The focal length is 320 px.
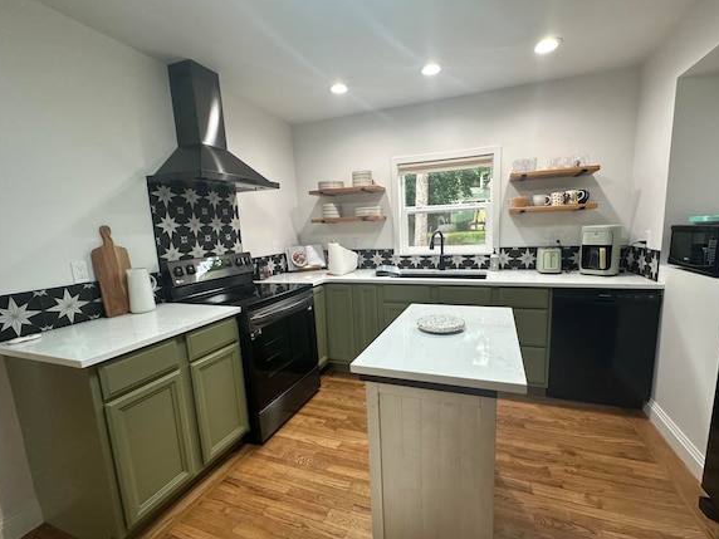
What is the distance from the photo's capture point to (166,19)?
6.05 feet

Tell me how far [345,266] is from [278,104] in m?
1.63

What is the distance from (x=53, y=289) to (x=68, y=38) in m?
1.33

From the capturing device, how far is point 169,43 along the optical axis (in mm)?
2078

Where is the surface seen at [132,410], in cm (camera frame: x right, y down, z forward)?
(-98, 61, 144)

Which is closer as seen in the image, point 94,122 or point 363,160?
point 94,122

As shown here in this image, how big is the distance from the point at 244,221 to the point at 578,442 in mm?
3022

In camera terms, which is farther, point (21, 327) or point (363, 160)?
point (363, 160)

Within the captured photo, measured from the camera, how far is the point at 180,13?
1.80 meters

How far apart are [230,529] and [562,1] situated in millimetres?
3152

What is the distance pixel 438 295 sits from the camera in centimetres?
268

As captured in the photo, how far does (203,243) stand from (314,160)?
1.61 meters

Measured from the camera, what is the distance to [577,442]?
193 cm

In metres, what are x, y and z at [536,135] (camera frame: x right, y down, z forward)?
(1.55, -1.17, 2.79)

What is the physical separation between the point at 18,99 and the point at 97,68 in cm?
48

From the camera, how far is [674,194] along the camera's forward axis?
1.98m

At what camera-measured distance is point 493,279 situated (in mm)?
2522

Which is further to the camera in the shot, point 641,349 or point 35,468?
point 641,349

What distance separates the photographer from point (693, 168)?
1.93 metres

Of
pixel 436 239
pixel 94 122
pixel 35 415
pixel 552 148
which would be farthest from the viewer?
pixel 436 239

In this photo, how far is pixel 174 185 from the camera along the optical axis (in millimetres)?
2369

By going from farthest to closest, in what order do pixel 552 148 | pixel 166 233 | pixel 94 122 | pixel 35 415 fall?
pixel 552 148 → pixel 166 233 → pixel 94 122 → pixel 35 415

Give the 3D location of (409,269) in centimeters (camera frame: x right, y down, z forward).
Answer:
(52, 1, 334)
